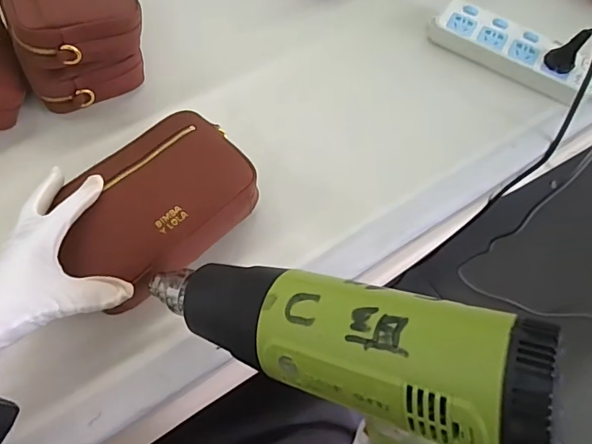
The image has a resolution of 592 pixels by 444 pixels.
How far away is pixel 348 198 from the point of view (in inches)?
19.54

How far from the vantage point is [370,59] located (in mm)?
586

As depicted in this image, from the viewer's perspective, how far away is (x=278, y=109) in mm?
544

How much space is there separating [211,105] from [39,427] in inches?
14.43

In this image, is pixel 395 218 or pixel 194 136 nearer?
pixel 194 136

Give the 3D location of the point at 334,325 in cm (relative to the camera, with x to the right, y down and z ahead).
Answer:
(2.0, 5.5, 26.4)

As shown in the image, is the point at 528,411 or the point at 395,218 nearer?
the point at 528,411

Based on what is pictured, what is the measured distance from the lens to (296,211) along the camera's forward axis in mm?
482

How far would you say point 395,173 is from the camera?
522 millimetres

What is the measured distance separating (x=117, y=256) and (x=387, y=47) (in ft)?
1.442

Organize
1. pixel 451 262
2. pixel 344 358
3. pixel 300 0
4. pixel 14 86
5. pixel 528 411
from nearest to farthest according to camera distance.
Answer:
1. pixel 528 411
2. pixel 344 358
3. pixel 14 86
4. pixel 300 0
5. pixel 451 262

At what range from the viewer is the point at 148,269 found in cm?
38.5

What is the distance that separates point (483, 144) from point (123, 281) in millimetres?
425

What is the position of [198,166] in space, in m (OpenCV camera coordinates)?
(-0.094, -0.054, 0.419)

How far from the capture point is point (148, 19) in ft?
1.813

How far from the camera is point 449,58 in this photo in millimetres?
589

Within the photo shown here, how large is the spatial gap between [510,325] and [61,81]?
45.9cm

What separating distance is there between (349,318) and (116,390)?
0.245 metres

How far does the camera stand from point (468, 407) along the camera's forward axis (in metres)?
0.225

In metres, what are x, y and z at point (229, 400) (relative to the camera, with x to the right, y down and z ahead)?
(-0.078, 0.195, 0.532)

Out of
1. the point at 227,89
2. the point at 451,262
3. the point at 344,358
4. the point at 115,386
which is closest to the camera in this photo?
the point at 344,358

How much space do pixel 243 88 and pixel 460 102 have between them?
0.262m

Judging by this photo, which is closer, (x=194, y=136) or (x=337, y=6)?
(x=194, y=136)
